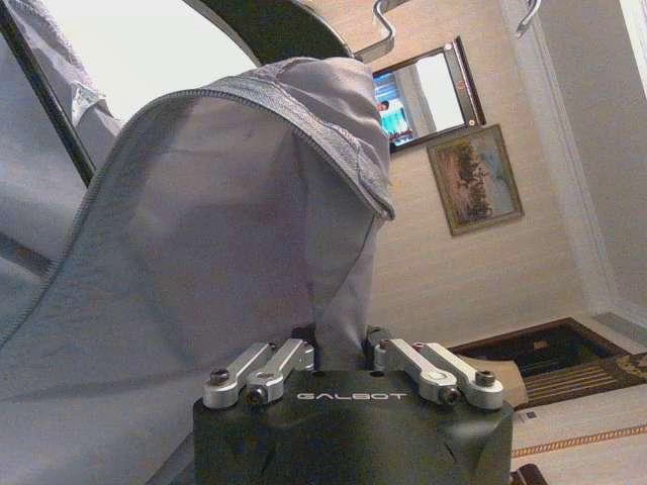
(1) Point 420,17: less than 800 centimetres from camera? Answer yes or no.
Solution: Yes
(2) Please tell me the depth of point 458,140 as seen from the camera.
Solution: 341.3 centimetres from the camera.
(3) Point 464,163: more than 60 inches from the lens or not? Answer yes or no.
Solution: Yes
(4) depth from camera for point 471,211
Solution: That's 346.8 centimetres.
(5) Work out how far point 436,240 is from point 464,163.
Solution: Looks like 71.9 centimetres.
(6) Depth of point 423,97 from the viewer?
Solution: Estimated at 338.8 centimetres.
